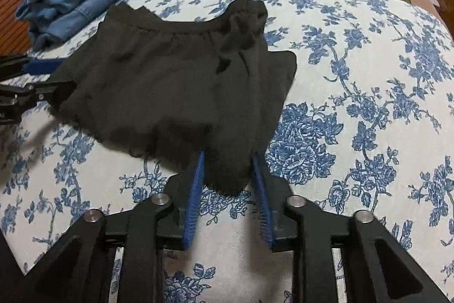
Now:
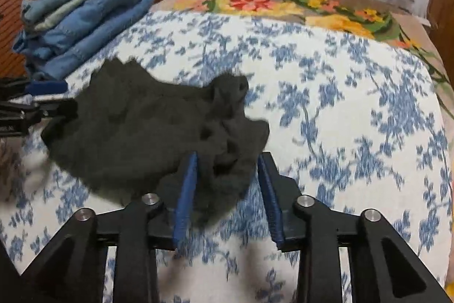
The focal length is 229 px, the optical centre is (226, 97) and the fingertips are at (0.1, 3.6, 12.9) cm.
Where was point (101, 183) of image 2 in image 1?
[107, 130]
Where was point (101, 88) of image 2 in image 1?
[109, 36]
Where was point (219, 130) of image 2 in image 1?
[237, 61]
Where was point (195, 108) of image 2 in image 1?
[210, 40]
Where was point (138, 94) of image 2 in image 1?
[151, 35]
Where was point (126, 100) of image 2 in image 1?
[137, 41]
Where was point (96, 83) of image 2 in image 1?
[104, 32]
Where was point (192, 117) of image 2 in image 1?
[206, 51]
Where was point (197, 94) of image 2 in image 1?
[212, 27]
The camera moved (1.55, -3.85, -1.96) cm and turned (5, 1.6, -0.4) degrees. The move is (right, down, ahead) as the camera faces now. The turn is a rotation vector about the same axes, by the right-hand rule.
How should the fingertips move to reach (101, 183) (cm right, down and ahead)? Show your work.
Same point in image 1: (107, 130)
Lens distortion: too large to triangulate
Estimated depth ≈ 17.0 cm
Right of the camera ≈ -11.1 cm
Down from the camera ≈ 7.6 cm
From the fingertips = (right, down, depth) - fingertips = (-11.1, 7.6, 17.0) - (0.1, 3.6, 12.9) = (-11.2, 4.0, 4.1) cm
Between the fingers? no
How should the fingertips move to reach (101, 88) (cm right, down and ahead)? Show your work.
Same point in image 1: (109, 36)
Lens distortion: too large to triangulate
Estimated depth ≈ 22.9 cm
Right of the camera ≈ -14.1 cm
Down from the camera ≈ -1.0 cm
From the fingertips = (right, down, depth) - fingertips = (-14.1, -1.0, 22.9) - (0.1, 3.6, 12.9) = (-14.2, -4.6, 10.0) cm
Between the fingers? no
